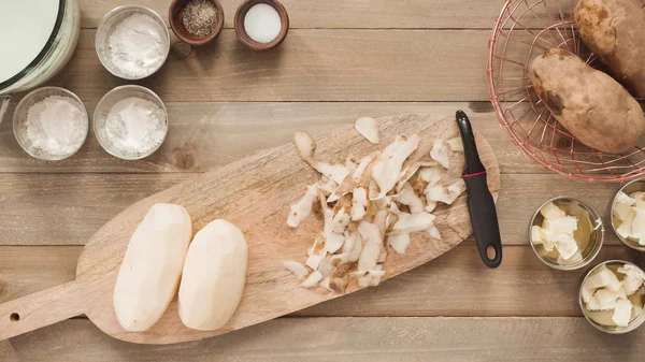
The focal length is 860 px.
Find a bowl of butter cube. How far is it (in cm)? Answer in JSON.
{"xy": [565, 233], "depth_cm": 99.0}
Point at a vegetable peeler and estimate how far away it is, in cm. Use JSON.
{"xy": [479, 197], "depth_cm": 97.3}
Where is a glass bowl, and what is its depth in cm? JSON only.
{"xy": [592, 239], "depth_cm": 100.3}
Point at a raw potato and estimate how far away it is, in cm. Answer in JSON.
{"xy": [152, 266], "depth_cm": 93.6}
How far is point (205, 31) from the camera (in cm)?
98.5
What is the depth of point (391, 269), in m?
0.99
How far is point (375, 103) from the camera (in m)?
1.02
